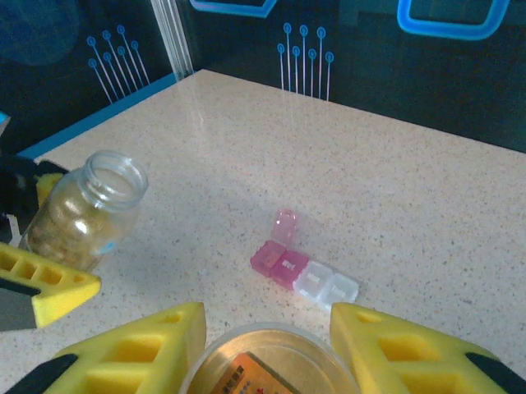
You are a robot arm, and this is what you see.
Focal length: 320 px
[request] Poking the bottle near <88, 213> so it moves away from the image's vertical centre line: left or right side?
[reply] right
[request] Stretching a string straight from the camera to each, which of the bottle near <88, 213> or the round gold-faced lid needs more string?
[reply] the bottle
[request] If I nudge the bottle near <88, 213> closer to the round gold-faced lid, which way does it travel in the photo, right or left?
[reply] right
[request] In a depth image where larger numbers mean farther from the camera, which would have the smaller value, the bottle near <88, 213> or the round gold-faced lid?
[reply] the round gold-faced lid
